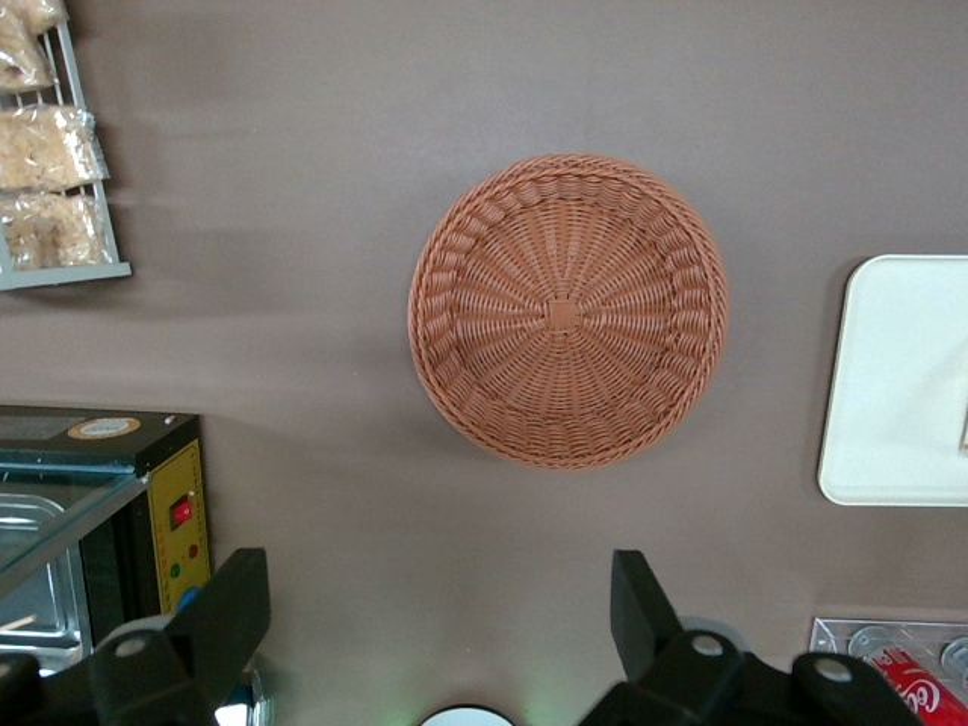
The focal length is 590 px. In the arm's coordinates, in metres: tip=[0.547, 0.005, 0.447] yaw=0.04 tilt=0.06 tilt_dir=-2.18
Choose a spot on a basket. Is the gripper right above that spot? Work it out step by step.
Basket: pixel (566, 312)
Where the gripper would land: (488, 331)
Error right in the image ≈ 0.077 m
Error up in the image ≈ 0.018 m
Image right, in the arm's axes = (cos(yaw), sin(yaw)) = (cos(0.04), sin(0.04)) = (0.999, 0.040)
Image up, in the arm's axes = (-sin(yaw), cos(yaw)) = (-0.040, 0.999)
Move = error right · image right + error up · image up = 0.077 · (0.999, 0.040) + 0.018 · (-0.040, 0.999) = (0.076, 0.021) m
New position = tip + move = (0.547, 0.005) + (0.076, 0.021) = (0.623, 0.026) m
Length of the move = √(0.076² + 0.021²) = 0.079 m
Lined up (within 0.02 m)? 0.079 ≥ 0.02, so no
